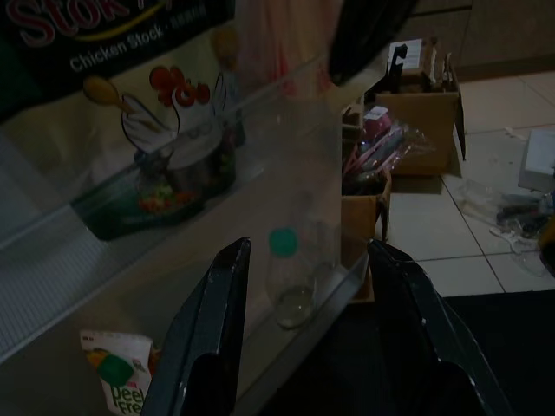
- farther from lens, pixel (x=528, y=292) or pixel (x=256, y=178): Pixel (x=528, y=292).
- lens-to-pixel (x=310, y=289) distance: 44.2 centimetres.
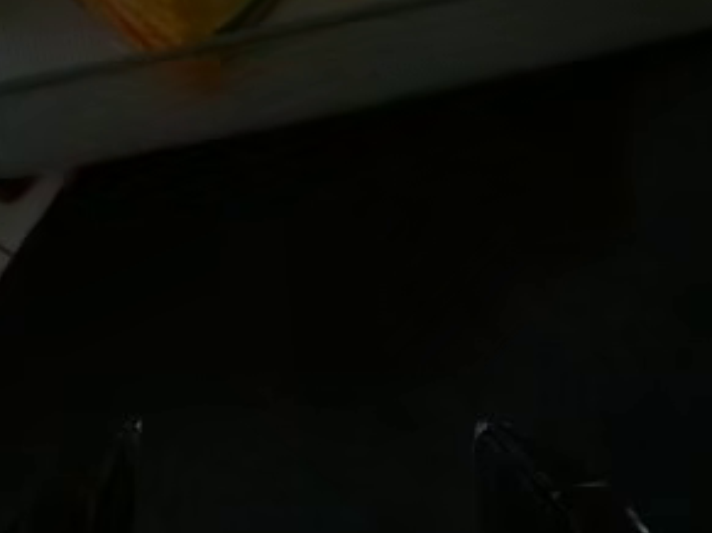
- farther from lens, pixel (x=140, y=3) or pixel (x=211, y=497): Pixel (x=211, y=497).
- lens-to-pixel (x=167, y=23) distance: 28.5 centimetres.
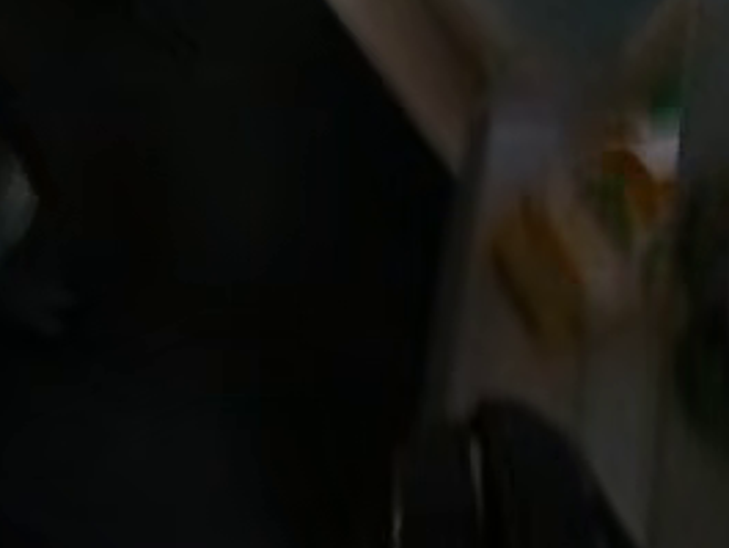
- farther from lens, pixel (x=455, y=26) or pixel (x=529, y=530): Pixel (x=455, y=26).
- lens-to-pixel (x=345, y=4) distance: 94.4 centimetres.
